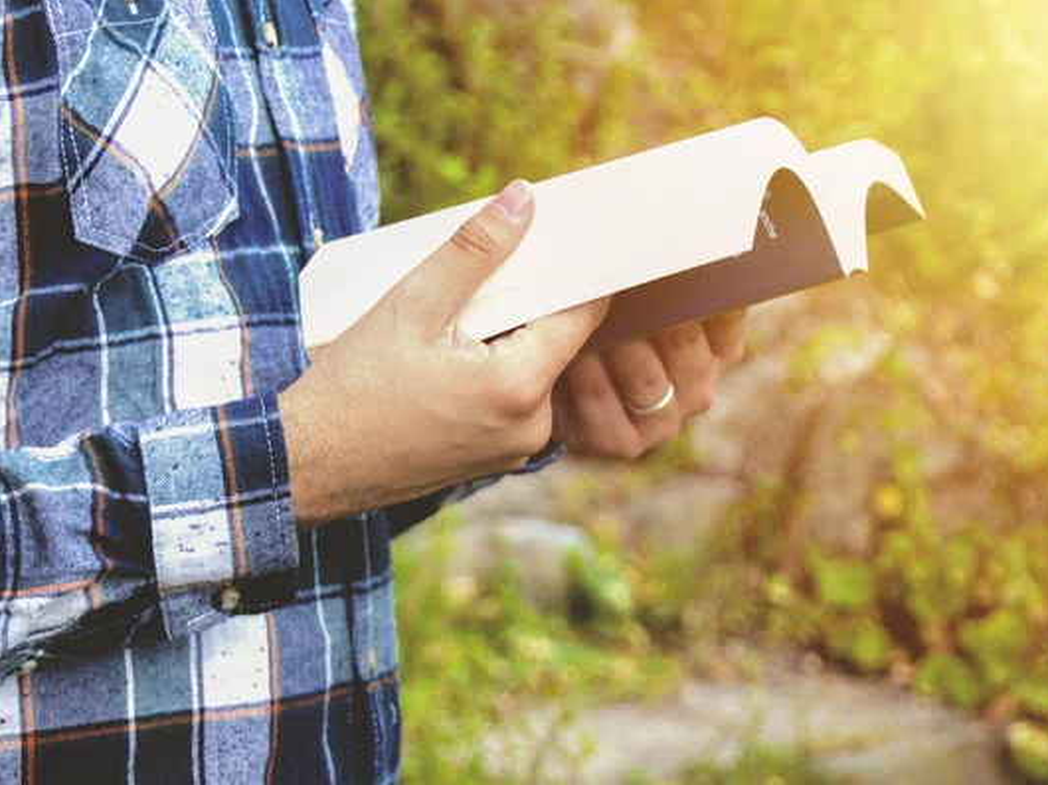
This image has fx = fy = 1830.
Q1. Would a 150 millimeters slot accommodate the shirt cuff at <218, 509> widthwise?
A1. Yes.

Q2. What is the true length of the open book at <645, 238>, not its size in pixels (mm)? Reply in plain English.
A2. About 269 millimeters, I think.

